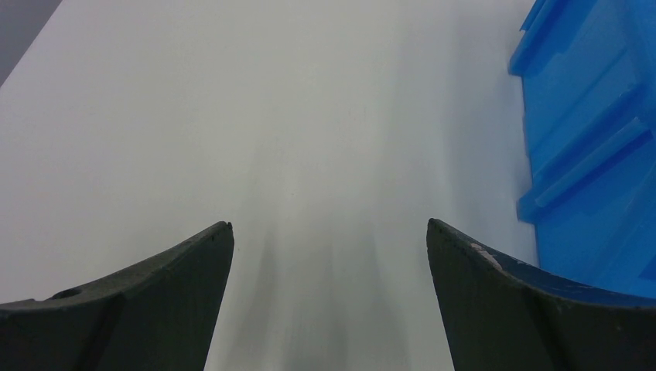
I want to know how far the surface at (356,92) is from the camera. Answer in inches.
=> roughly 10.6 in
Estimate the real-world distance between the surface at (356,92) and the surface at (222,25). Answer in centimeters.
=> roughly 14.7 cm
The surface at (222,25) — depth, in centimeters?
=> roughly 30.8 cm
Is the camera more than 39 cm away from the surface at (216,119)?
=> nope
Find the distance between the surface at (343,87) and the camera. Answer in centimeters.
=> roughly 27.2 cm
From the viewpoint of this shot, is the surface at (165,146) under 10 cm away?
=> nope
